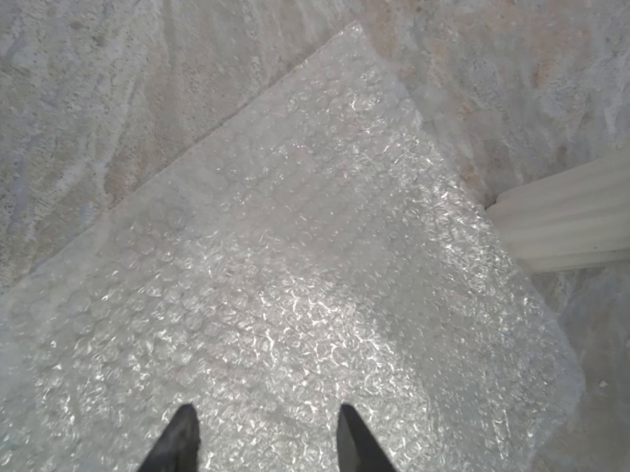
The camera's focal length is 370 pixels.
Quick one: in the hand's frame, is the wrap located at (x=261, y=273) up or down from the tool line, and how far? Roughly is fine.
4 centimeters down
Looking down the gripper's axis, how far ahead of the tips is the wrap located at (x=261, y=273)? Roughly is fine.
12 centimeters
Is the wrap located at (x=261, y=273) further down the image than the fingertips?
no
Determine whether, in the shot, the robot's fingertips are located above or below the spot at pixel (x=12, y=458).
above
